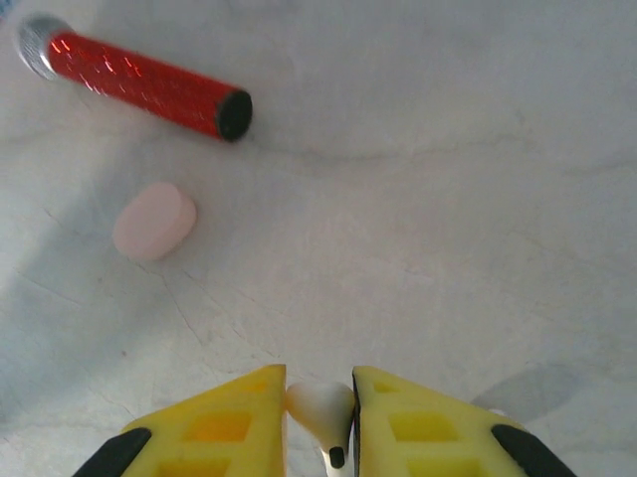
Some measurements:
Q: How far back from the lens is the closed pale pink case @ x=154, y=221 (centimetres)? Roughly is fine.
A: approx. 26 centimetres
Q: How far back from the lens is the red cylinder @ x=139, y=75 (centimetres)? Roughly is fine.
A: approx. 28 centimetres
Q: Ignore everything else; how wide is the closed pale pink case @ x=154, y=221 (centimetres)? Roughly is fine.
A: approx. 6 centimetres
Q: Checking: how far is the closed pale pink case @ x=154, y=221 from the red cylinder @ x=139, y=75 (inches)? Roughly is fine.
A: approx. 4 inches
